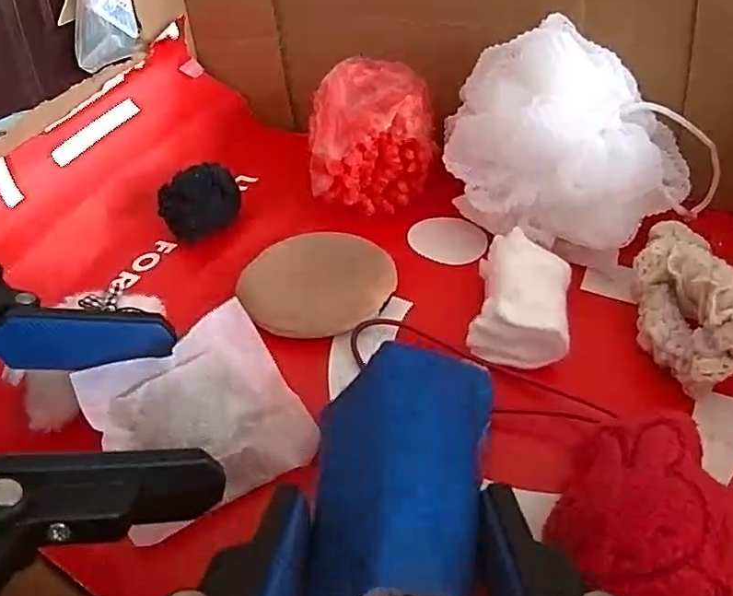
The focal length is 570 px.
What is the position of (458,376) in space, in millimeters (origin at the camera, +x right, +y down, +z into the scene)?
(22, 18, 132)

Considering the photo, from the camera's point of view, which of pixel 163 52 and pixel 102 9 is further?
pixel 102 9

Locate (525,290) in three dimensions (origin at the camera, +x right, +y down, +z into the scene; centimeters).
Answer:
(4.9, -0.3, 16.9)

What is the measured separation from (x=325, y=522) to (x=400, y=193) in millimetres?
149

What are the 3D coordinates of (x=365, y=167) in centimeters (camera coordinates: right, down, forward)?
(-0.1, -5.2, 21.9)

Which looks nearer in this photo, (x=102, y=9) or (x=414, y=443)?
(x=414, y=443)

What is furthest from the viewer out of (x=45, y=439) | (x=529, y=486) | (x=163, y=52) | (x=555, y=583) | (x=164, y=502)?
(x=163, y=52)

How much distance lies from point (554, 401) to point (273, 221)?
14.7cm

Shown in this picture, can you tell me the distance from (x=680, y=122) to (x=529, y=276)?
103 millimetres

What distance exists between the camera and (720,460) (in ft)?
0.435

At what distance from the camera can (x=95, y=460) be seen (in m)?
0.102

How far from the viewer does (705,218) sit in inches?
8.71

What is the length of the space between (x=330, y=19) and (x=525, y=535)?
0.262 meters

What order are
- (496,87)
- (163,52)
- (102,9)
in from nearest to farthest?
(496,87) → (163,52) → (102,9)

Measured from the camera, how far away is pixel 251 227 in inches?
9.64

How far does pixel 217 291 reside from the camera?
212 mm

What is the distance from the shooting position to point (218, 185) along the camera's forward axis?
0.237 metres

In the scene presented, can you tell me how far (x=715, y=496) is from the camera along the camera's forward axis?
9.4cm

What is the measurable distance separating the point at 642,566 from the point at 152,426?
0.127m

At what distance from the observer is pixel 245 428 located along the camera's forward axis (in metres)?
0.146

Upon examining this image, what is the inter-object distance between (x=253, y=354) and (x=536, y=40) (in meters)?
0.148

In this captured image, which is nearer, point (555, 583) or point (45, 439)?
point (555, 583)

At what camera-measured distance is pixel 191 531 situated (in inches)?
5.26
